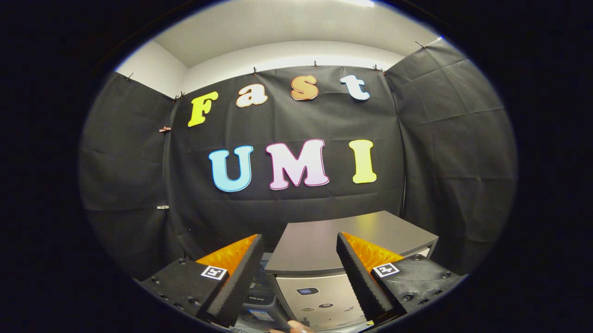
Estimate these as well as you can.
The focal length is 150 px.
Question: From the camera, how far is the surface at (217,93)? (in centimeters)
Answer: about 94.5 centimeters

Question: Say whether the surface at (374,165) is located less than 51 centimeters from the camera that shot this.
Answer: no

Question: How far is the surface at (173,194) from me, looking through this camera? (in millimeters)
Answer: about 859 millimeters

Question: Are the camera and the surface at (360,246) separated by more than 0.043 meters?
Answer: yes

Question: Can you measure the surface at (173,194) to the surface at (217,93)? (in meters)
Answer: about 0.995 meters

